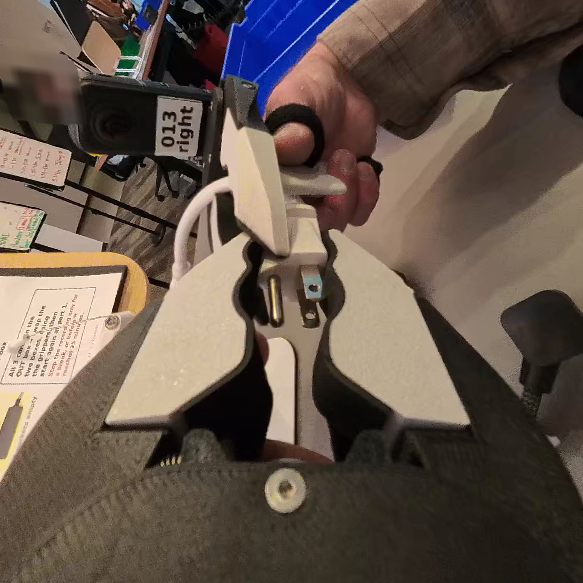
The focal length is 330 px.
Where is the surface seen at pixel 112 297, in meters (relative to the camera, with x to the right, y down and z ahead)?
(-0.158, 0.002, 0.288)

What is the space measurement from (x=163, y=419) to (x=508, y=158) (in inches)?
11.56

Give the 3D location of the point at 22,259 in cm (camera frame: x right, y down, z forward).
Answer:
(-25.9, -3.3, 31.0)

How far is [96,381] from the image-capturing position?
0.071 m

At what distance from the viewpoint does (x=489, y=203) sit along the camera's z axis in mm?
249

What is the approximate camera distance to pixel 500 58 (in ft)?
0.681

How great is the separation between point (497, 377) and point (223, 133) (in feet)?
0.546

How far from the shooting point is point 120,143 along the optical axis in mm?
197

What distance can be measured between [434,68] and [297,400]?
11.92 inches

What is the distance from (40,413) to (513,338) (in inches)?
13.00

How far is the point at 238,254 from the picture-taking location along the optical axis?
108 millimetres

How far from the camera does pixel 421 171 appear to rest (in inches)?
11.75

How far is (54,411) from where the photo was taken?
0.066m

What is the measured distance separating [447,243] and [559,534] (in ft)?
0.800

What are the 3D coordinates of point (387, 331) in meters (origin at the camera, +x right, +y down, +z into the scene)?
(0.024, 0.009, 0.082)

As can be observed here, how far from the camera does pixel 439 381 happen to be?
0.071 metres

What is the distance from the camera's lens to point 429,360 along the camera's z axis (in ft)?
0.248

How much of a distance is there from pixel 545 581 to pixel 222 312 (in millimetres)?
73
